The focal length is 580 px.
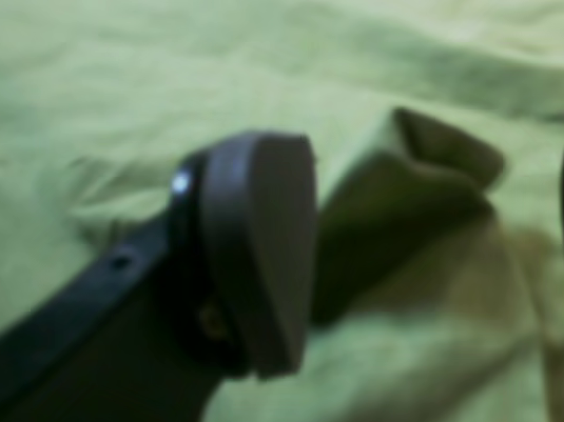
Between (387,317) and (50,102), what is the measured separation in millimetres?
224

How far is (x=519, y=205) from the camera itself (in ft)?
0.76

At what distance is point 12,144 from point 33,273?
77mm

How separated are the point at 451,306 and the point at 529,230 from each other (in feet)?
0.22

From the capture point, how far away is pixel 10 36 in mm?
370

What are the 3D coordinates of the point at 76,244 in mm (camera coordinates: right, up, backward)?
(-83, -15, -278)

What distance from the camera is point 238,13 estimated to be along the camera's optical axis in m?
0.33

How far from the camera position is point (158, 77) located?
0.33 m

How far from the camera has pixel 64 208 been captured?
291mm

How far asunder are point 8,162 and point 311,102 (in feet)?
0.47

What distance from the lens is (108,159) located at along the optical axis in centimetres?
30.2

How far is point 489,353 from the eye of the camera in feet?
0.56

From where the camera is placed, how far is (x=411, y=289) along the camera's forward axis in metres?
0.19

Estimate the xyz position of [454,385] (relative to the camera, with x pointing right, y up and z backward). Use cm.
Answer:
(5.2, -5.4, -17.0)

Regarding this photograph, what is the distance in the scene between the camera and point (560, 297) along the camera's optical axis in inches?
7.98

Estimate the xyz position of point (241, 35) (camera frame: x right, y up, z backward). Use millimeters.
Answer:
(-19, 94, -326)
